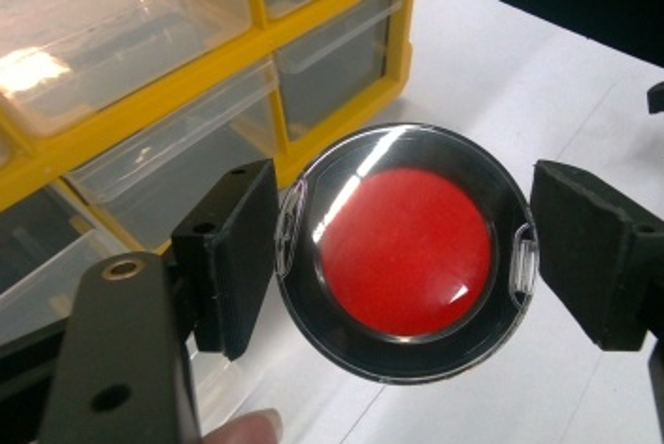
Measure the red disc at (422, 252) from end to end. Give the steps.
Actual size ~ 3.6 cm
Opposite edges: (321, 252), (489, 252)
Apparent size = 489 - 321 = 168 px
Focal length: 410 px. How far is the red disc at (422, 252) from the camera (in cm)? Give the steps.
Distance = focal length * actual size / apparent size = 410 * 3.6 / 168 = 8.8 cm
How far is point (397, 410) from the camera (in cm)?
22.7
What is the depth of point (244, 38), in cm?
21.0
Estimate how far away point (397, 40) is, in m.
0.321
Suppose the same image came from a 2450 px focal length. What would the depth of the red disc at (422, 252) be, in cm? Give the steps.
Distance = focal length * actual size / apparent size = 2450 * 3.6 / 168 = 52.5 cm
